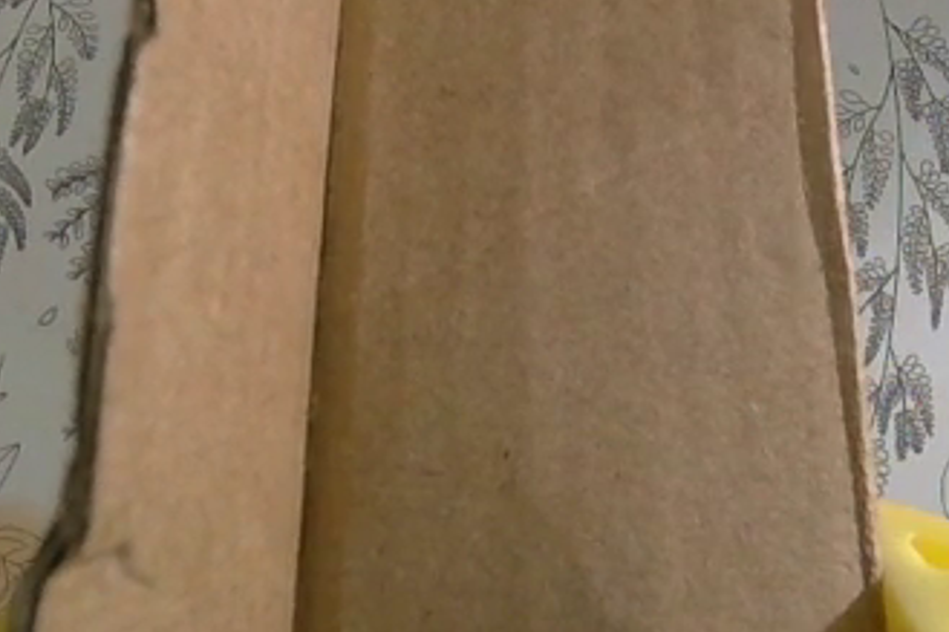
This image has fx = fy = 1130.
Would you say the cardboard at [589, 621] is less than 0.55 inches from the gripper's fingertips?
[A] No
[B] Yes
[A]
